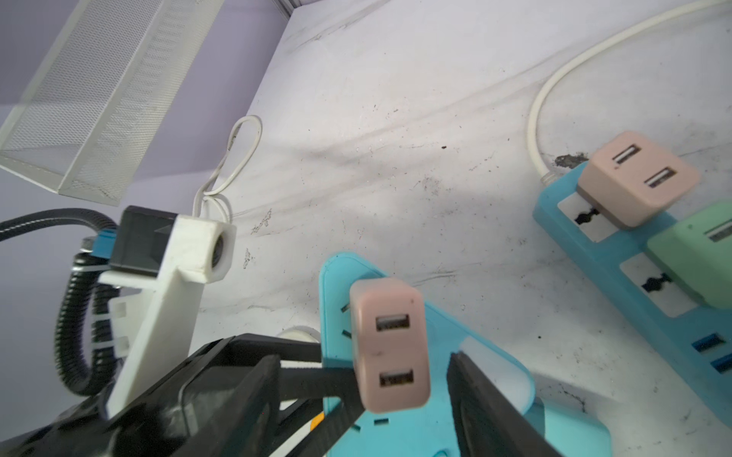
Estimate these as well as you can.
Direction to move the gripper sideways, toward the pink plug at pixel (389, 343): right.
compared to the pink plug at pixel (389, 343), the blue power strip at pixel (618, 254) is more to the right in this shot.
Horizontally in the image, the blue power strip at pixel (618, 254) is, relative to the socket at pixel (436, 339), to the right.
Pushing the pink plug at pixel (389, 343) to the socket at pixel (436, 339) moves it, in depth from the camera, farther
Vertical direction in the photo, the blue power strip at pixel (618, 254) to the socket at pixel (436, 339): down.
